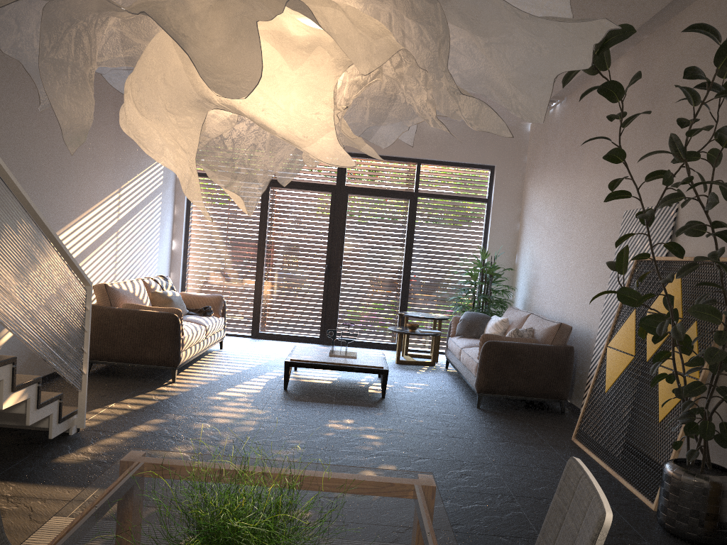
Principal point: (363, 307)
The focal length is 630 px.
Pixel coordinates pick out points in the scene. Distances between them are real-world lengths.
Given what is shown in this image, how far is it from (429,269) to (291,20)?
8.72 m

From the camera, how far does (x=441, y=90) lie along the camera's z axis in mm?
1109

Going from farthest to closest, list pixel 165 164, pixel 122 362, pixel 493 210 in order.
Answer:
pixel 493 210, pixel 122 362, pixel 165 164

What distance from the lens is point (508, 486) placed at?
13.4 feet

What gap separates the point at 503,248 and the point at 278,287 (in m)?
3.44

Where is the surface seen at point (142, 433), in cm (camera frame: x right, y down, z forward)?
(-159, 91, 452)

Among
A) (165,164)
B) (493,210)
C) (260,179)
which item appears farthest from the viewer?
(493,210)

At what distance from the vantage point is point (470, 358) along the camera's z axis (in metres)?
6.71

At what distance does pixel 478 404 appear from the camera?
20.5ft

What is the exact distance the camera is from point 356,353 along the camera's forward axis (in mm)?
6942

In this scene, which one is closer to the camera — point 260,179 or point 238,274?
point 260,179

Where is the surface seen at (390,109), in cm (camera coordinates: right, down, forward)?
(6, -42, 135)

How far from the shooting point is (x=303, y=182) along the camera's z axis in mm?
9421

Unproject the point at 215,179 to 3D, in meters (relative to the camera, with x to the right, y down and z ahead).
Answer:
(-0.28, -0.24, 1.19)

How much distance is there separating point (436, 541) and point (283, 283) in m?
8.21

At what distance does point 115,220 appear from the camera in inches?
279

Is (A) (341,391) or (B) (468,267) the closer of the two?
(A) (341,391)

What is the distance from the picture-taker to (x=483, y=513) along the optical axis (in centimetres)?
361

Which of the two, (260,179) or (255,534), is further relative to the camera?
(260,179)

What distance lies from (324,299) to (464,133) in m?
3.23

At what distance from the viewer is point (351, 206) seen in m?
9.52

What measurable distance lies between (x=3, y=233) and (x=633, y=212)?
15.8 ft

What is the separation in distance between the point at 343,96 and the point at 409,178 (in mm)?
8482
